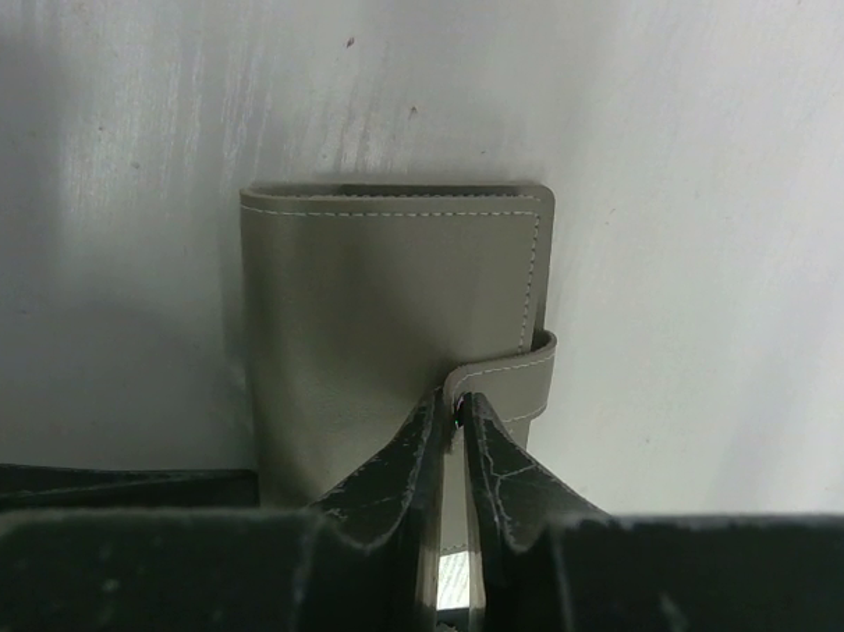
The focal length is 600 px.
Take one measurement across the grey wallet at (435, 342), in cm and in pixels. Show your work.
Real span ~ 8.1 cm
Edges: (248, 344), (554, 341)
Span in pixels = sqrt((554 - 248)**2 + (344 - 341)**2) = 306 px
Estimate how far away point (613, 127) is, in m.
0.164
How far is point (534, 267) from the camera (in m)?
0.155
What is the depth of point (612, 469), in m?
0.218
